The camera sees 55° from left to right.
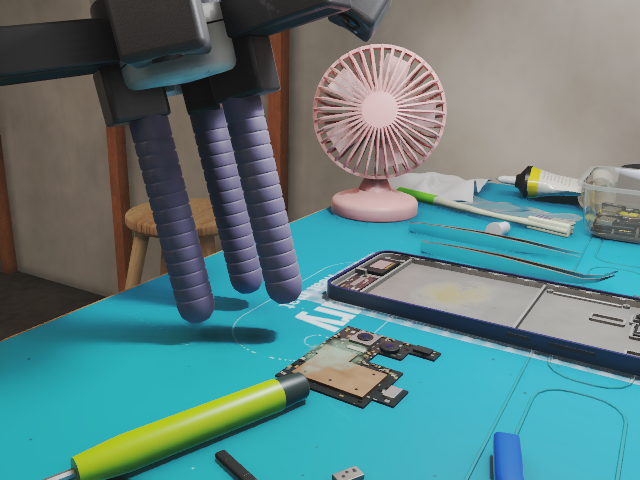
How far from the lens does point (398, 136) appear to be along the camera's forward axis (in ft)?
1.548

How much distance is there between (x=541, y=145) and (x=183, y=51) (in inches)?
47.65

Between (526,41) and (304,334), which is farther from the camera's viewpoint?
(526,41)

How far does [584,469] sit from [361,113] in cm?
32.8

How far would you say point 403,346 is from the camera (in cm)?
27.6

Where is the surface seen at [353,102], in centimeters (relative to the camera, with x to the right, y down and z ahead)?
(2.6, -10.8, 48.1)

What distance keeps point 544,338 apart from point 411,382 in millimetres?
68

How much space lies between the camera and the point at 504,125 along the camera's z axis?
1.334m

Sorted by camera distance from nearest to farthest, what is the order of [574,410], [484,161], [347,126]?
[574,410] → [347,126] → [484,161]

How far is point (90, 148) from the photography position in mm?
1998

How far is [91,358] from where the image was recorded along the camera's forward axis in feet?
0.854

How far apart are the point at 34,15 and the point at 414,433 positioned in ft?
7.072

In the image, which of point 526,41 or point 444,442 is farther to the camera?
point 526,41

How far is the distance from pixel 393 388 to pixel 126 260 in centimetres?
187.7

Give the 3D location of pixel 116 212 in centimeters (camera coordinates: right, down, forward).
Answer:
(-64.9, -8.8, 195.2)

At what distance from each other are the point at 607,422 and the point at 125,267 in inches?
75.65

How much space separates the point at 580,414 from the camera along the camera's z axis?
0.748 ft

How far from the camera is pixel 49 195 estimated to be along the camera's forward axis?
2.160m

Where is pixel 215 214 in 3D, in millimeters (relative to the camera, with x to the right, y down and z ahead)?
(-52, -13, 304)

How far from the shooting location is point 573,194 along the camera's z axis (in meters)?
0.543

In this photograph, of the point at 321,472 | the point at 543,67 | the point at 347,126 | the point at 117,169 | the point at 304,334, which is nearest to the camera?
the point at 321,472

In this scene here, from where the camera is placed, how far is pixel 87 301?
6.877 feet

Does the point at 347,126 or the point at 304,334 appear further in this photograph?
the point at 347,126
